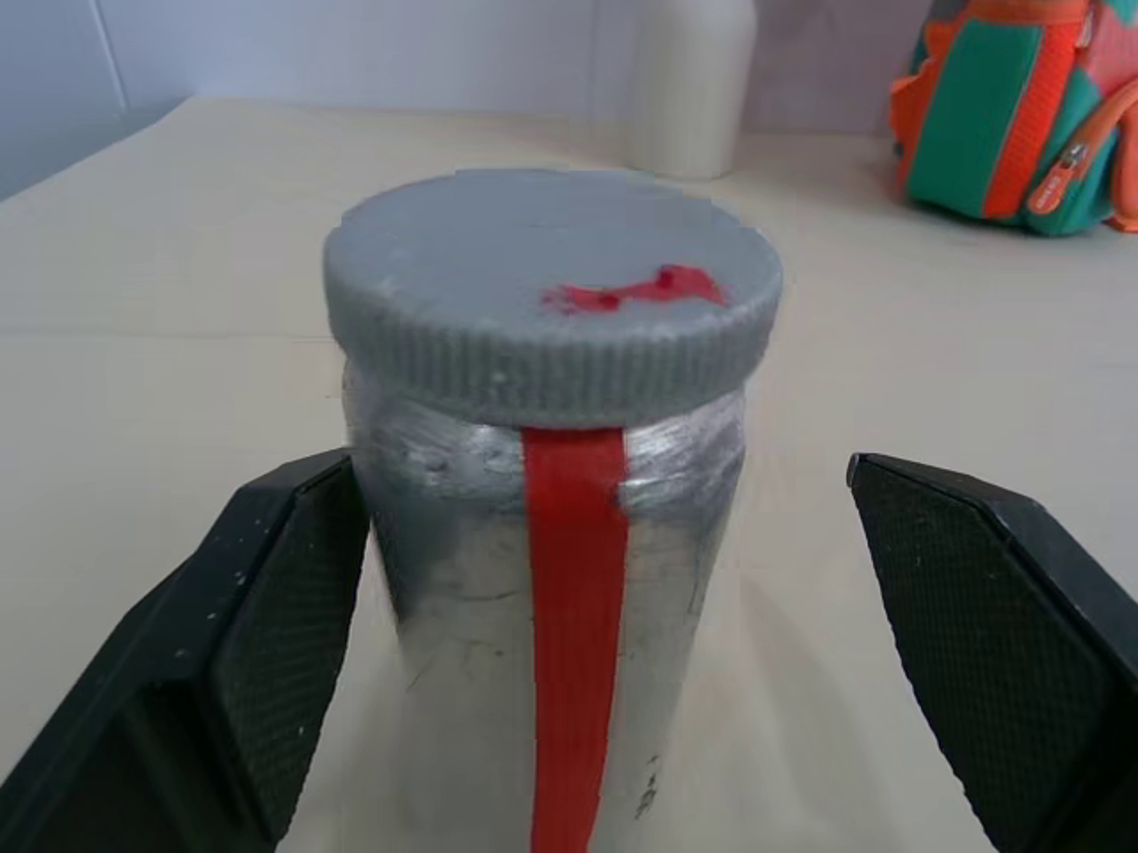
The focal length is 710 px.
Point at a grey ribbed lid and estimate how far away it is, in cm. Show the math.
Position in the image: (445, 267)
Endpoints: (328, 299), (777, 299)
Size in the image = 777 − 328 = 449 px
Real size ≈ 4.1 cm
Depth = focal length × real size / size in the image = 710 × 4.1 / 449 = 6.5 cm
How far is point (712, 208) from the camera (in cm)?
7.9
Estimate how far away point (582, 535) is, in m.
0.065
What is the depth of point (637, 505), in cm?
6.6
